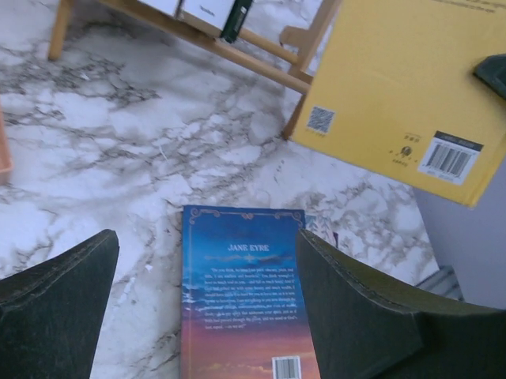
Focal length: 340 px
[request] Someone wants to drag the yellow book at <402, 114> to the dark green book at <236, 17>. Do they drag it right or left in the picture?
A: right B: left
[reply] B
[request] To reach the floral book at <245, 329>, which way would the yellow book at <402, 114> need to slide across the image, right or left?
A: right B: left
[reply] B
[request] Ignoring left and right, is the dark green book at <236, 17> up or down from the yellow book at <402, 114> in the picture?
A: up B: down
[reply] A
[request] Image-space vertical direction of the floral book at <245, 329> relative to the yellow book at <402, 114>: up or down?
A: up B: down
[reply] B
